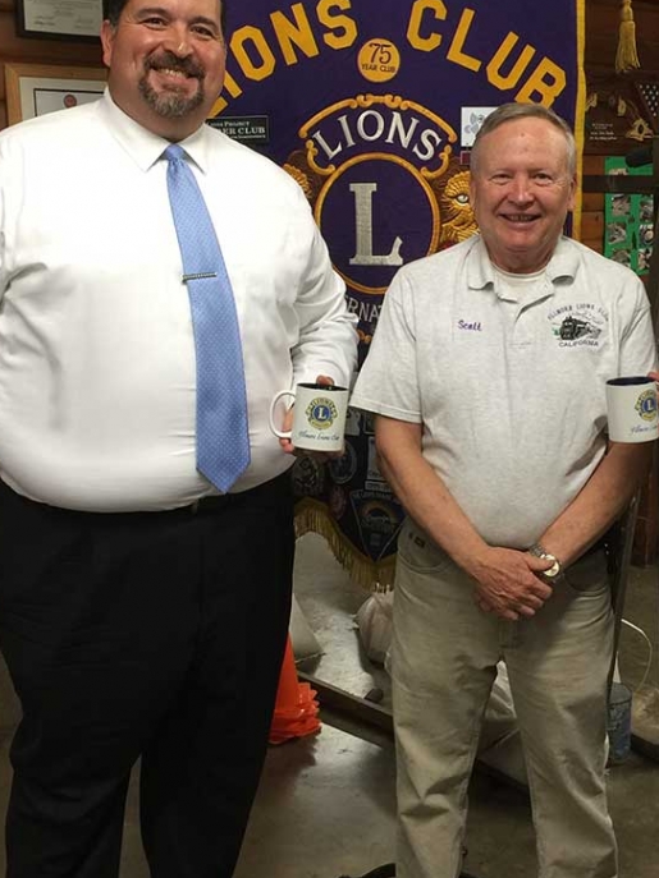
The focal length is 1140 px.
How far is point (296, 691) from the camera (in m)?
3.014
